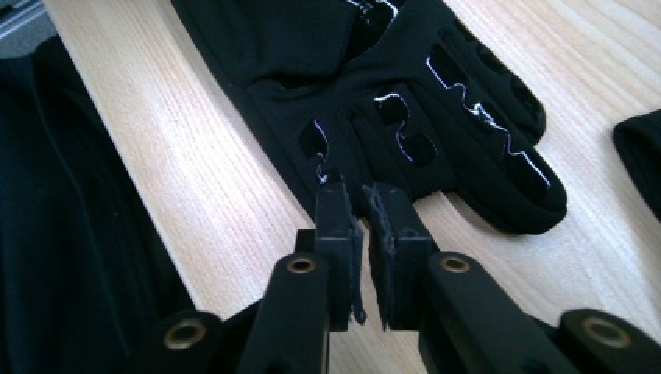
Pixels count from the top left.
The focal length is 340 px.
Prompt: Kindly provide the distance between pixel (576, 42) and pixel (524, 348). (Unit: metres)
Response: 0.143 metres.

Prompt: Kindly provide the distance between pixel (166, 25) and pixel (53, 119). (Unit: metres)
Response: 0.097 metres.

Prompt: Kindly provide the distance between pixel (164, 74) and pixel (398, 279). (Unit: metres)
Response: 0.145 metres.

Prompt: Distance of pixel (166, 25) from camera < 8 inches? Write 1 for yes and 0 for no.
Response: 1

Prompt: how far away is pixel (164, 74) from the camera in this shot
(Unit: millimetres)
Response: 159 millimetres.

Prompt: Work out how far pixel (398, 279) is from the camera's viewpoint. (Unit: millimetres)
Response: 75 millimetres.

